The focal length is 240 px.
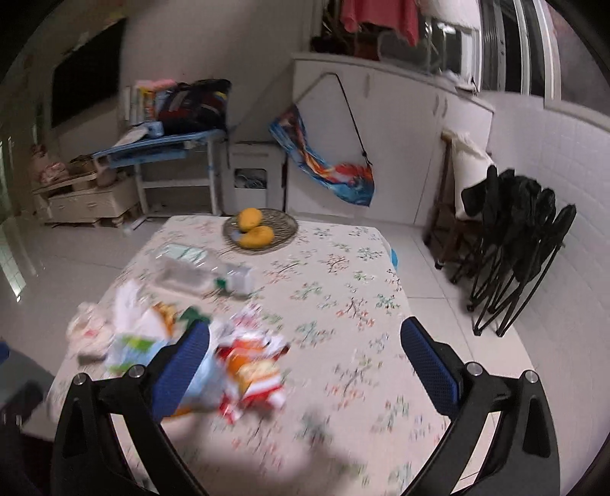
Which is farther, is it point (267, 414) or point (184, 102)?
point (184, 102)

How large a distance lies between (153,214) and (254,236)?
1.41 m

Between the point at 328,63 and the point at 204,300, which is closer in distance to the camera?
the point at 204,300

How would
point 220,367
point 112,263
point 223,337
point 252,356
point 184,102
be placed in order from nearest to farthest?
1. point 220,367
2. point 252,356
3. point 223,337
4. point 184,102
5. point 112,263

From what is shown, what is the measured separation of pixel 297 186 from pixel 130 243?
1073 mm

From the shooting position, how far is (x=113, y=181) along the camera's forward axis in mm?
1149

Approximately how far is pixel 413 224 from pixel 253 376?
55.64 inches

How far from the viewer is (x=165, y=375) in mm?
63

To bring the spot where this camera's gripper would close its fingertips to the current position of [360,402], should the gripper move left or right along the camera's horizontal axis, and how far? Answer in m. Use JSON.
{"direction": "right", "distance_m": 0.057}

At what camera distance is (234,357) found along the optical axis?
20.2 centimetres

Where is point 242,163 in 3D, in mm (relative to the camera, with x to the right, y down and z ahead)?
(-341, -501, 1178)

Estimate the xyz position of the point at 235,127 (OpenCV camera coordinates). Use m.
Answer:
(-0.434, -0.798, 1.254)

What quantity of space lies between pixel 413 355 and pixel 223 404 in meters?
0.18

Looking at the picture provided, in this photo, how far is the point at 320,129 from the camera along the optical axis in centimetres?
106.1

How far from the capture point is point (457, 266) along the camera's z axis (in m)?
1.15

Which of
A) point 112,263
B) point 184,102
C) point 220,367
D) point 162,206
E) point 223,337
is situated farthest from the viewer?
point 162,206

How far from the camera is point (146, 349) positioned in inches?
6.98

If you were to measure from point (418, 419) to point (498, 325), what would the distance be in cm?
102.1

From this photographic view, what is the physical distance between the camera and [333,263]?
0.41 m

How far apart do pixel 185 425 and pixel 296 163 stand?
3.810ft

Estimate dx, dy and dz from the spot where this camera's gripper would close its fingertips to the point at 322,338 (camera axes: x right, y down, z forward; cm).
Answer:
(2.1, 6.7, 14.9)

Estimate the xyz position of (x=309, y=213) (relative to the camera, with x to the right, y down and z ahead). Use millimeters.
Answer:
(26, -242, 1342)

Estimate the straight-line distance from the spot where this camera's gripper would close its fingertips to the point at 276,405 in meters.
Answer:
0.09

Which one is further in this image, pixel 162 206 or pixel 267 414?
pixel 162 206

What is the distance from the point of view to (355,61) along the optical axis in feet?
2.75

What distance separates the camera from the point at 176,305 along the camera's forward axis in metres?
0.30

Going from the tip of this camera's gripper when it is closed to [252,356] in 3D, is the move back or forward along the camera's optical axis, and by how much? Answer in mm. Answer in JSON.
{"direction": "forward", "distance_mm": 79}
